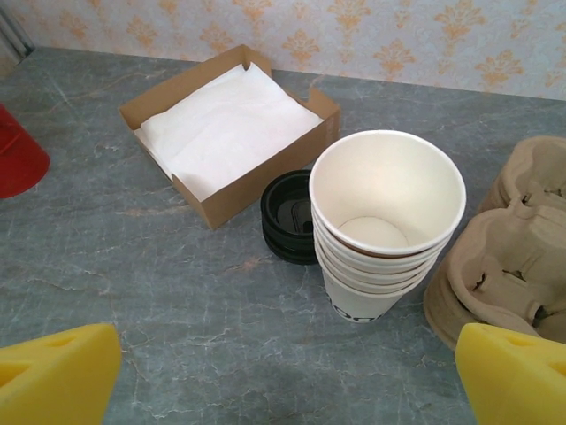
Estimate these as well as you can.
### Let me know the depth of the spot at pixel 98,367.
84 mm

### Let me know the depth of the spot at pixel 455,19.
446 mm

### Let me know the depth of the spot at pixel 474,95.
505 mm

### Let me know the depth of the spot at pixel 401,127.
478 mm

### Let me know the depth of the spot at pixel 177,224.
411 mm

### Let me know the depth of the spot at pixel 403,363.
312 mm

